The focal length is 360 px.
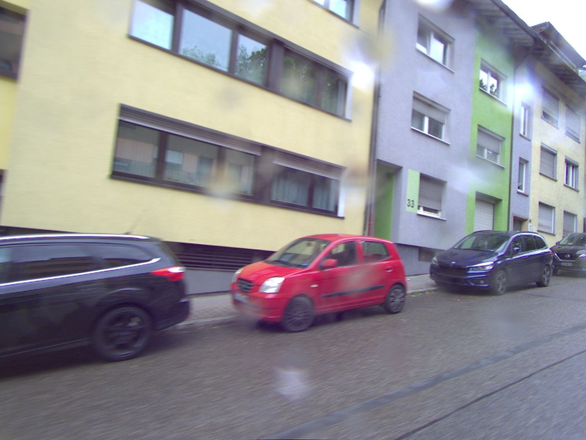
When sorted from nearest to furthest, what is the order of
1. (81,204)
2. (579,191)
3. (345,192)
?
1. (81,204)
2. (345,192)
3. (579,191)

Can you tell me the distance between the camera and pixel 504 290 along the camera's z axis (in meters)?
9.24

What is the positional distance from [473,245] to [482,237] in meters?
1.30

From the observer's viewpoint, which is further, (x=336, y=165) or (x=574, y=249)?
(x=574, y=249)

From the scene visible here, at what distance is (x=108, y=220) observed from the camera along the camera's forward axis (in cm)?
697

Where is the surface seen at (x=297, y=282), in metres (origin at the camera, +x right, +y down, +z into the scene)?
(0.07, 0.94, 5.69)

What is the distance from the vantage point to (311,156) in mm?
10048

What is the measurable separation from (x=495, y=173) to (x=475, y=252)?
774cm

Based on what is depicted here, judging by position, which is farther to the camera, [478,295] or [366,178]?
[366,178]

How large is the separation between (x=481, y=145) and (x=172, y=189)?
13.3 meters

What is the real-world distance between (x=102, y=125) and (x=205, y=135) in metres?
2.17

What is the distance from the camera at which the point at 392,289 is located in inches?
278

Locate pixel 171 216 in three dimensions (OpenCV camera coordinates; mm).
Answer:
(-2580, -68, 7656)

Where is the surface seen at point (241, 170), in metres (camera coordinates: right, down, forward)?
(-1.34, -1.22, 9.32)

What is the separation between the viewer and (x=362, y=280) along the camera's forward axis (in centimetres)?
658

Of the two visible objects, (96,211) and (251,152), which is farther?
(251,152)

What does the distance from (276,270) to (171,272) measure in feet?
5.25

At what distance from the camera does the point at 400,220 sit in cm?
1192

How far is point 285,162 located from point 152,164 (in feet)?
11.1

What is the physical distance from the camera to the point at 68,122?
21.6 ft

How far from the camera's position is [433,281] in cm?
1060

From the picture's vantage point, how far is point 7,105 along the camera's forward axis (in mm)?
6431

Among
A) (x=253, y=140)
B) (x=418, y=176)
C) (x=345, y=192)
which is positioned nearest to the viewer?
(x=253, y=140)
